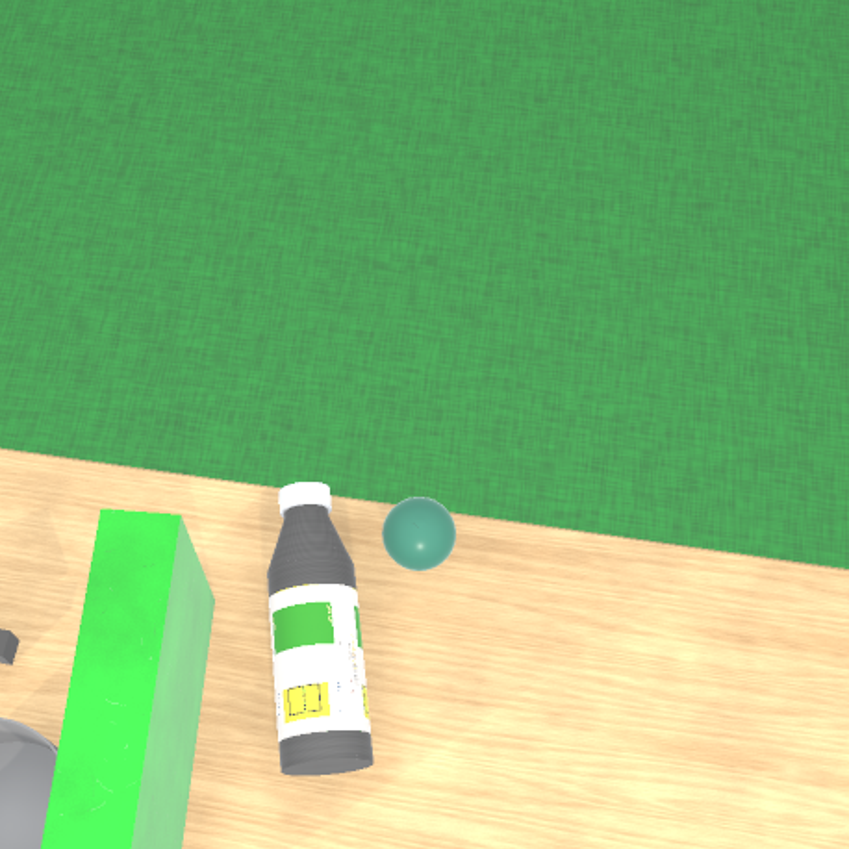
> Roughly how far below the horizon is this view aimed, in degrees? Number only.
66
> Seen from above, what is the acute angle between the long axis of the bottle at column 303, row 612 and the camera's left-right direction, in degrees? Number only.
83
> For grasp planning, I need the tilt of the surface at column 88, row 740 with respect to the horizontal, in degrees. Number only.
0
